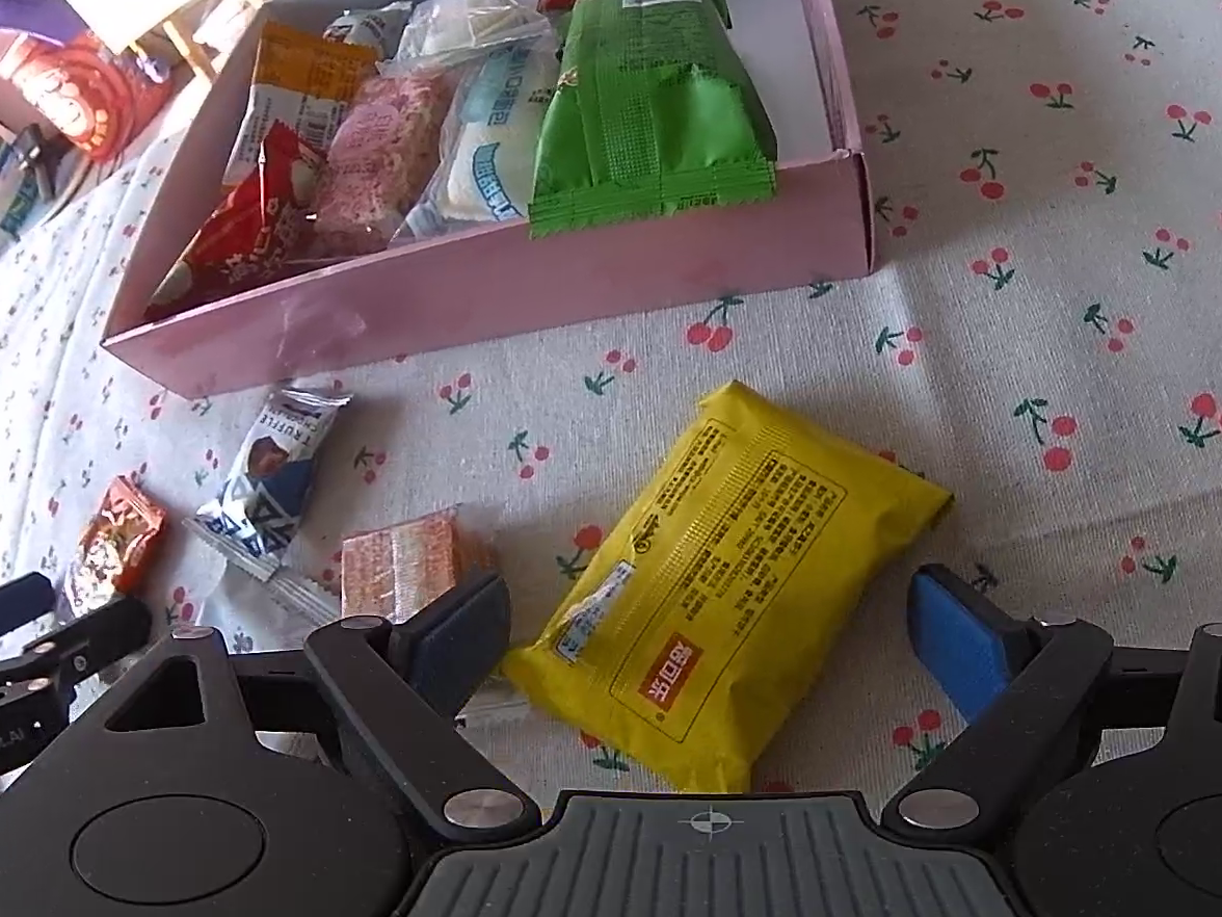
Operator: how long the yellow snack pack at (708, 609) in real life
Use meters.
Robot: Around 0.068 meters long.
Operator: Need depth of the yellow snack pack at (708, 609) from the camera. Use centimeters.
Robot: Its depth is about 12.8 centimeters.
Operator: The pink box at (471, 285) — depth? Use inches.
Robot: The pink box at (471, 285) sits about 7.5 inches away.
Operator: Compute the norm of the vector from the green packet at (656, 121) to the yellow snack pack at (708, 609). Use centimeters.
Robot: That's roughly 10.2 centimeters.
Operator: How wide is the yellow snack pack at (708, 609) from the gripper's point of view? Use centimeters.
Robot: I'd say 4.4 centimeters.
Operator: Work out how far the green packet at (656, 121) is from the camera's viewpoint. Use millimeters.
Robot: Maybe 161 millimeters.
